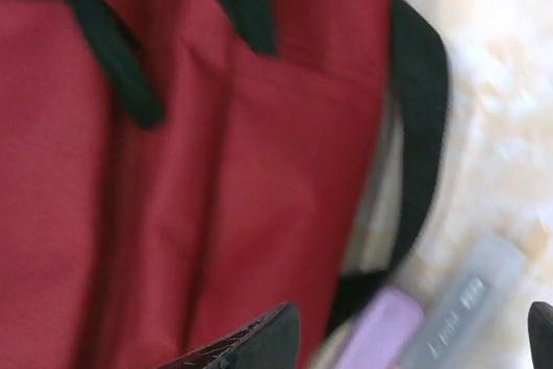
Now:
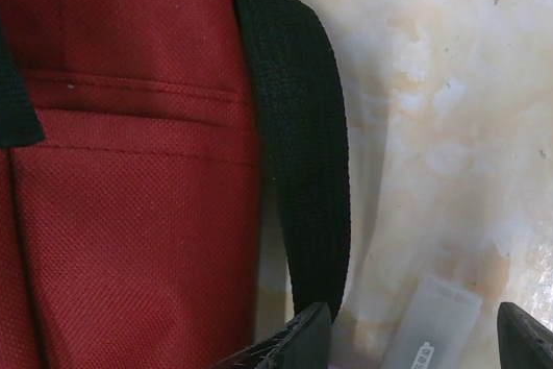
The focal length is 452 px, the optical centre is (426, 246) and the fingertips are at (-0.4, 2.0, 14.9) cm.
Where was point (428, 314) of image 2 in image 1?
[482, 259]
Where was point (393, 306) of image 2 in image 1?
[452, 253]
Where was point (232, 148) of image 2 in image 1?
[366, 104]
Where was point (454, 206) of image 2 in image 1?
[512, 185]
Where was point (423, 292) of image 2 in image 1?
[478, 246]
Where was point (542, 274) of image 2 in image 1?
out of view
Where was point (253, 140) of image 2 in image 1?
[381, 103]
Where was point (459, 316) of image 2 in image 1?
[505, 266]
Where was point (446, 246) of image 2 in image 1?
[502, 214]
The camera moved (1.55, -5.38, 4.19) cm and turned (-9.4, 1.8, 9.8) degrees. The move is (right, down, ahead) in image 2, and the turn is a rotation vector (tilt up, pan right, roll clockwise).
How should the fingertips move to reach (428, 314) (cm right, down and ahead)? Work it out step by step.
Match in image 1: (482, 259)
Lens distortion: small
Without the rotation = (482, 259) rotated by (9.4, -1.8, -9.8) degrees = (463, 176)
Disparity in y = 176 - 314 = -138 px
Pixels from centre = 176 - 246 = -70 px
Depth = (focal length * move down - pixels from centre * move ahead) / disparity = (452 * (-5.38) - (-70) * 4.19) / (-138) = (-2431.76 - (-293.3)) / (-138) = -2138.46 / (-138) = 15.5 cm
Right of the camera = (x - centre x) * depth / focal length = (428 - 426) * 15.5 / 452 = 0.1 cm
Down from the camera = (y - centre y) * depth / focal length = (314 - 246) * 15.5 / 452 = 2.3 cm
Offset = (right, down, depth) - fingertips = (0.1, 2.3, 15.5) - (-0.4, 2.0, 14.9) = (0.5, 0.3, 0.6) cm
Between the fingers? yes
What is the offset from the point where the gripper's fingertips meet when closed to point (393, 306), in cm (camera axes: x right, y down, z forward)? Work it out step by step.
Match in image 1: (452, 253)
Lens distortion: small
Without the rotation = (452, 253) rotated by (9.4, -1.8, -9.8) degrees = (432, 175)
Disparity in y = 175 - 306 = -131 px
Pixels from centre = 175 - 246 = -71 px
Depth = (focal length * move down - pixels from centre * move ahead) / disparity = (452 * (-5.38) - (-71) * 4.19) / (-131) = (-2431.76 - (-297.49)) / (-131) = -2134.27 / (-131) = 16.3 cm
Right of the camera = (x - centre x) * depth / focal length = (393 - 426) * 16.3 / 452 = -1.2 cm
Down from the camera = (y - centre y) * depth / focal length = (306 - 246) * 16.3 / 452 = 2.2 cm
Offset = (right, down, depth) - fingertips = (-1.2, 2.2, 16.3) - (-0.4, 2.0, 14.9) = (-0.8, 0.2, 1.4) cm
Between the fingers? maybe
